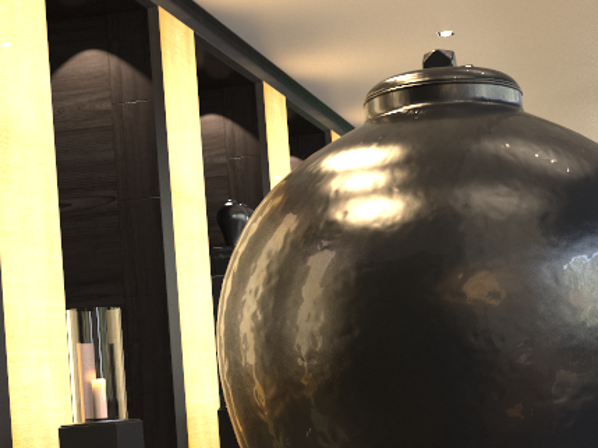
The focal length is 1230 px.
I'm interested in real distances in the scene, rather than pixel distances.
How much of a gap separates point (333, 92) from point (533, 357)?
49.4 ft

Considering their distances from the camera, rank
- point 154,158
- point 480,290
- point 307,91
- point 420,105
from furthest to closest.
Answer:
point 307,91
point 154,158
point 420,105
point 480,290

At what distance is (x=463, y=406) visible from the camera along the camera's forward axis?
0.64 meters

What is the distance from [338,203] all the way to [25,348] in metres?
7.74

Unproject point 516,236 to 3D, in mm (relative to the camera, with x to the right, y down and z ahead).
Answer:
(116, 6, 652)

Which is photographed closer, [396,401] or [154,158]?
[396,401]

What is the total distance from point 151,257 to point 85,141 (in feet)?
3.86

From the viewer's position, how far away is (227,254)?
12.5 metres

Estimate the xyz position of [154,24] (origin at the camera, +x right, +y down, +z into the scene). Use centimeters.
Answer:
(-123, -170, 1108)

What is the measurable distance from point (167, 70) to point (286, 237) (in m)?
10.6

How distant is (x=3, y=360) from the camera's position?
26.0 feet

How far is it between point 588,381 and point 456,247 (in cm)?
10

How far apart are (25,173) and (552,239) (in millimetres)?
8057

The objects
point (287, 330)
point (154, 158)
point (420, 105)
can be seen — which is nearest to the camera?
point (287, 330)

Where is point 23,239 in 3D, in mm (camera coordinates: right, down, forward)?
(-1783, 113, 8326)

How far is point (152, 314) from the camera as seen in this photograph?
10.7 m

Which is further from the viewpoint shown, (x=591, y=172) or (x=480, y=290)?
(x=591, y=172)

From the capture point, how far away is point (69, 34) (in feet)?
36.8

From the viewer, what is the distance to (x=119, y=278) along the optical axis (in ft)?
35.6

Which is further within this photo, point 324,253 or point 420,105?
point 420,105

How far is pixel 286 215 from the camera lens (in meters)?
0.72

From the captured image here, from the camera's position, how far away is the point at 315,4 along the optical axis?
12.0 meters

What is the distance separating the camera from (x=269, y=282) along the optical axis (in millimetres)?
702
